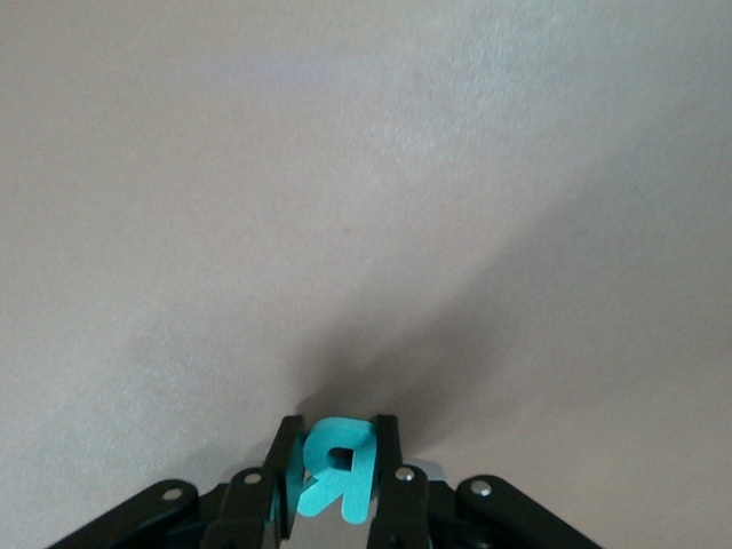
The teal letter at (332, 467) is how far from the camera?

5.8 inches.

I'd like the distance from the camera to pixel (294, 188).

6.1 inches.

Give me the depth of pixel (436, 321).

6.2 inches.

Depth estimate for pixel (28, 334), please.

6.4 inches.

